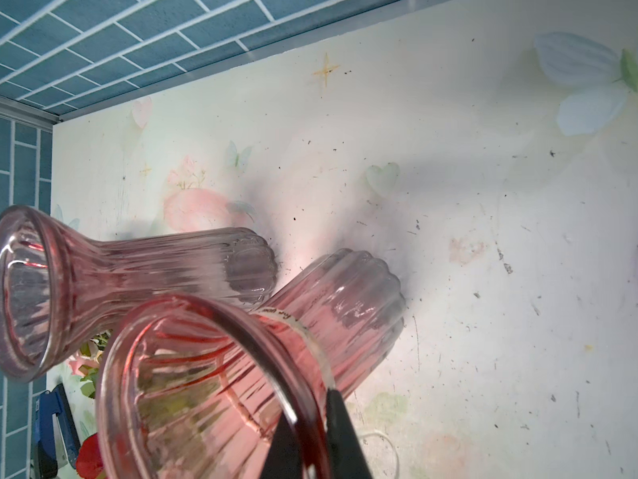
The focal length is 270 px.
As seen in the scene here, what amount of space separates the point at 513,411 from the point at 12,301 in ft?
1.239

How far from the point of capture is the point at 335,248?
30.0cm

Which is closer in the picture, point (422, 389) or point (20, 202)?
point (422, 389)

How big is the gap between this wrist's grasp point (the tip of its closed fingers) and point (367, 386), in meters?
0.216

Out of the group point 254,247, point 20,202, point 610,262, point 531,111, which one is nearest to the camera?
point 610,262

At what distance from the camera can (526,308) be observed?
0.230 metres

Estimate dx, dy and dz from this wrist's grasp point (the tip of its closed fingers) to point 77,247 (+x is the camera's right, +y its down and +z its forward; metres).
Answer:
(-0.136, -0.050, 0.059)

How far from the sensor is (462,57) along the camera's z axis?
25.9 cm

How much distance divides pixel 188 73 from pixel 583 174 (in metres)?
0.493

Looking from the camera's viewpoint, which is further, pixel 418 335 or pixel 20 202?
pixel 20 202

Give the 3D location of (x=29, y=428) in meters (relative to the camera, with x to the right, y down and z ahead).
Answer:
(-0.671, 0.406, 0.583)

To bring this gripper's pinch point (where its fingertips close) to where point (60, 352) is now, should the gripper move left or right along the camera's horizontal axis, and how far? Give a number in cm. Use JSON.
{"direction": "left", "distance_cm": 13.9}

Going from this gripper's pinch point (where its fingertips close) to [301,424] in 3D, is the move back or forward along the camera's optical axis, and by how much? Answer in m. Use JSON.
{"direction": "back", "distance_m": 0.020}

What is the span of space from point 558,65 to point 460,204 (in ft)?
0.404

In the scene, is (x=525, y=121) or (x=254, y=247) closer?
(x=525, y=121)

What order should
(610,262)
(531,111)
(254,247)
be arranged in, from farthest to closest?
(254,247) → (531,111) → (610,262)

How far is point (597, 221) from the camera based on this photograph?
215 millimetres

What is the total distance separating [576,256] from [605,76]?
0.131 meters

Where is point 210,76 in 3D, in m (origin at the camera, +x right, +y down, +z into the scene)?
(-0.157, -0.219, 0.392)

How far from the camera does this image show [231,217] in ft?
1.194

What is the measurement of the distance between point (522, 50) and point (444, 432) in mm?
324

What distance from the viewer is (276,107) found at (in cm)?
34.1

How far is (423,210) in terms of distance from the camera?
26.6 cm

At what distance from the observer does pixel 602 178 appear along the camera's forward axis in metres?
0.215

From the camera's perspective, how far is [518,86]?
9.47 inches

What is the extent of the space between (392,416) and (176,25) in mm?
498

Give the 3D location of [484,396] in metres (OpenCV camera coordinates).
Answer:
(0.147, 0.131, 0.238)
